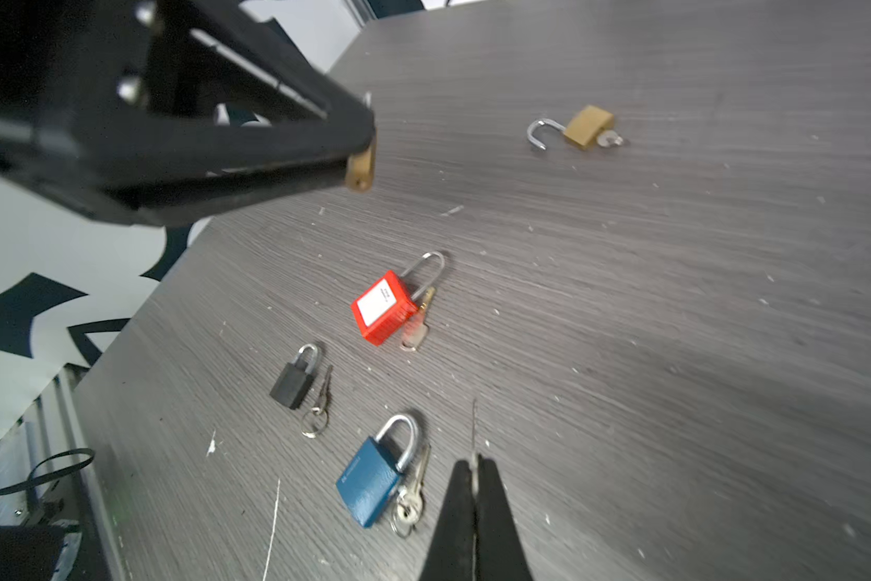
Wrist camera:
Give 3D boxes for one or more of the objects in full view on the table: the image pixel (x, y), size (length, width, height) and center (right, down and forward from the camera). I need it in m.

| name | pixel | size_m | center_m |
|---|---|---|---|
| red padlock | [380, 311] | [0.083, 0.036, 0.021] | [-0.025, 0.002, 0.297] |

